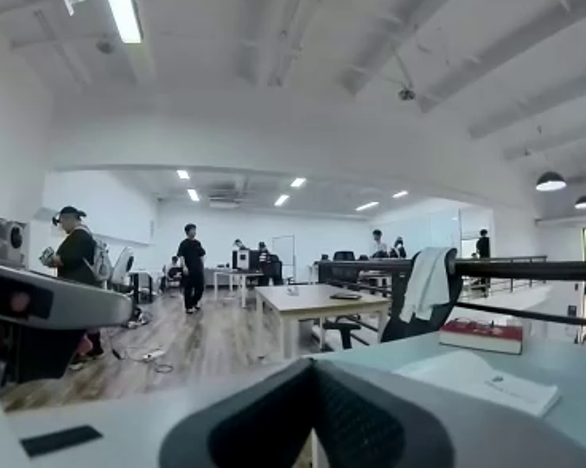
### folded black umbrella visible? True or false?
false

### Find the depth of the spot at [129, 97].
8.9 feet

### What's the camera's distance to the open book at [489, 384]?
1.2 feet

